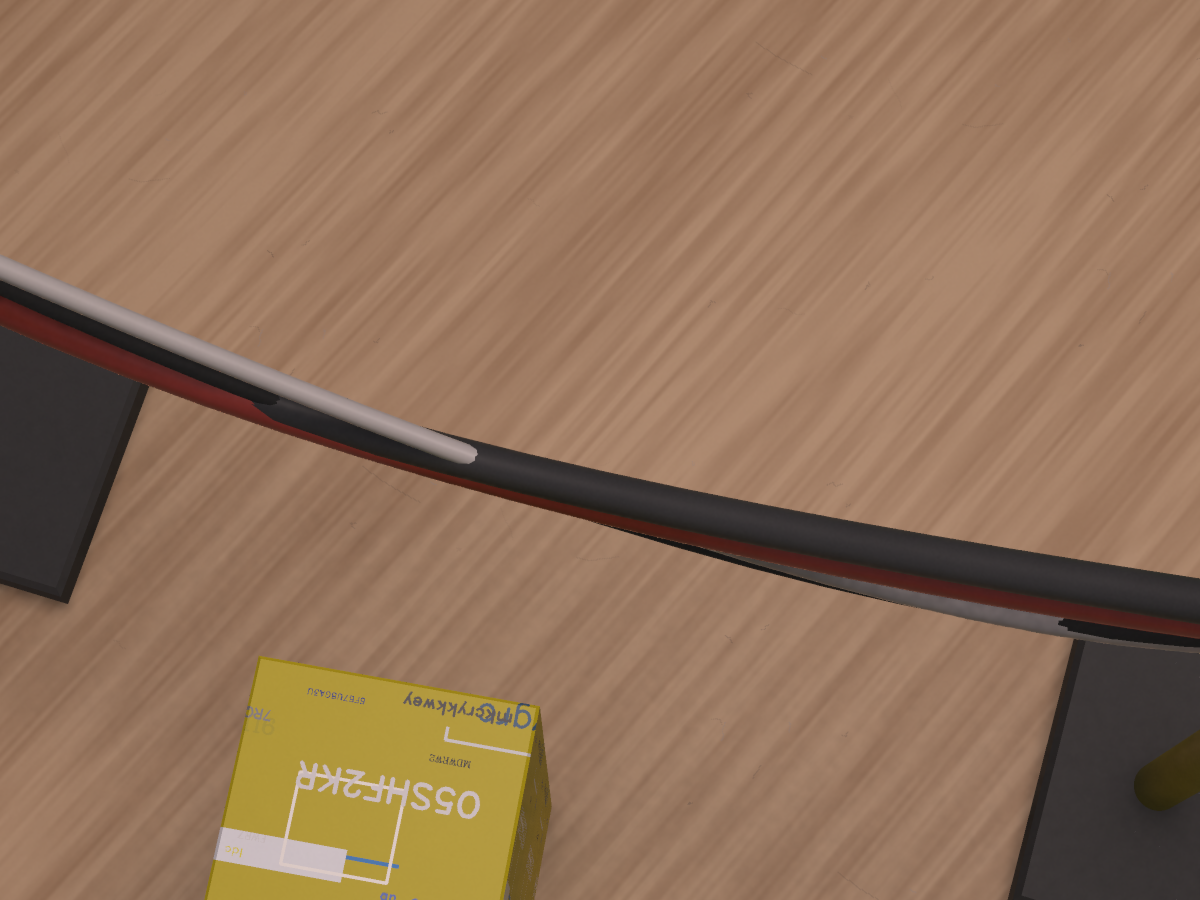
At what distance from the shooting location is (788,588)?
77.5cm

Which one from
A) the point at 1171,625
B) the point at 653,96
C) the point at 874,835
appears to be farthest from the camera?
the point at 653,96

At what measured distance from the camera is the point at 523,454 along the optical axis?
61.0 cm

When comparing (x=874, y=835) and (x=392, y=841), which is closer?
(x=392, y=841)

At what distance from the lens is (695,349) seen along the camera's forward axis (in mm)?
798

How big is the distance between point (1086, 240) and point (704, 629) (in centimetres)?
18.7

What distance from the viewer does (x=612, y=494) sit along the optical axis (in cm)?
59.9

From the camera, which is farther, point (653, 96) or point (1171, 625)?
point (653, 96)

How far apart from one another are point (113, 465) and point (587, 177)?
0.19m

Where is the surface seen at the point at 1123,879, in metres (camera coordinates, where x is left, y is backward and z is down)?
(-0.161, -0.735, 0.132)

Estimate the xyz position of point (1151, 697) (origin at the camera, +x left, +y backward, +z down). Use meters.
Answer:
(-0.173, -0.751, 0.078)

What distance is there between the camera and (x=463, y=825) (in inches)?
22.38

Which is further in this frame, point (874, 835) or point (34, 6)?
point (34, 6)

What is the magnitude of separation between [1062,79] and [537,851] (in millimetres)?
326

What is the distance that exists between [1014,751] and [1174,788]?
0.07 meters

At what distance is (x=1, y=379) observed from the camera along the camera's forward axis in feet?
2.55

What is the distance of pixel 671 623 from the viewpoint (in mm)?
772

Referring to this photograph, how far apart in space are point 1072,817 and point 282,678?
28.2cm

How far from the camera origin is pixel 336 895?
564mm

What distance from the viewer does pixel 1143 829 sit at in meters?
0.74

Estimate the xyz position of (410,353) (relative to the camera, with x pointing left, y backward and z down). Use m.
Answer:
(0.063, -0.797, -0.032)

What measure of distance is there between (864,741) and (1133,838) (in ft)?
0.29

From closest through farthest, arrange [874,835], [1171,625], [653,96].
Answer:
1. [1171,625]
2. [874,835]
3. [653,96]
